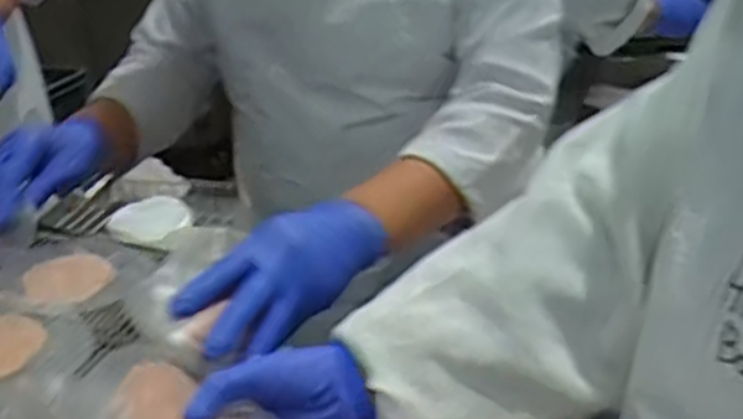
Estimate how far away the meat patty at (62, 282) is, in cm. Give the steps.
Opposite edges: (24, 290), (115, 270)
Actual size ~ 7.4 cm
Apparent size = sqrt((115 - 24)**2 + (290 - 270)**2) = 93 px
Focal length ~ 830 px
Depth = focal length * actual size / apparent size = 830 * 7.4 / 93 = 66.0 cm
